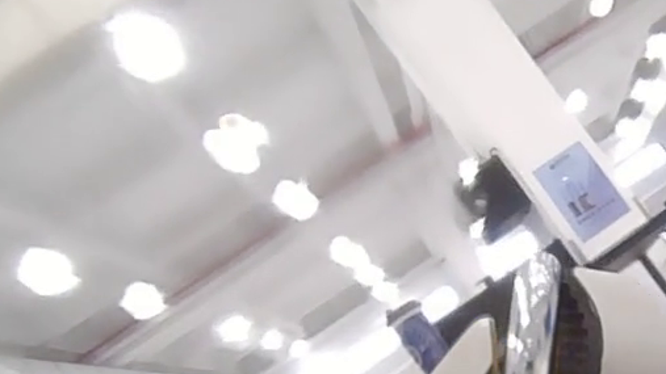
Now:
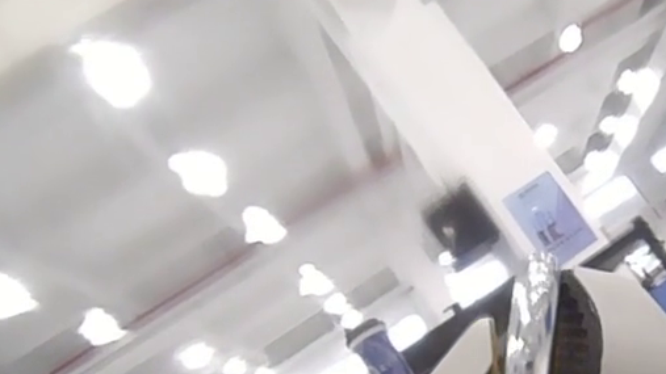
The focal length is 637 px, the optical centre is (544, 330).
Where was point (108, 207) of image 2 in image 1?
[147, 183]
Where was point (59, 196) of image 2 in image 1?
[100, 172]
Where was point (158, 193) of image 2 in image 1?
[193, 170]
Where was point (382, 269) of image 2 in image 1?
[414, 241]
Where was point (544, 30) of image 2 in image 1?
out of view
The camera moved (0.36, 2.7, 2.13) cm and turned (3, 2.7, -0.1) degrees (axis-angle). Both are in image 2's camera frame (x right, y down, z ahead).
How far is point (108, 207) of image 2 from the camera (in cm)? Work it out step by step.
Match in image 1: (147, 183)
Lens distortion: too large to triangulate
Estimated depth ≈ 391.8 cm
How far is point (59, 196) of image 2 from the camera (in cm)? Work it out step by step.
Match in image 1: (100, 172)
Lens distortion: too large to triangulate
Estimated depth ≈ 360.2 cm
